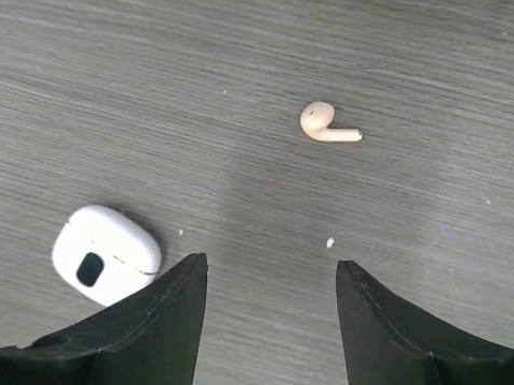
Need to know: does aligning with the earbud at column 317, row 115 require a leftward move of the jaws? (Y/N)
N
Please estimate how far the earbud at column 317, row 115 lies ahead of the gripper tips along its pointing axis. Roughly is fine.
9 centimeters
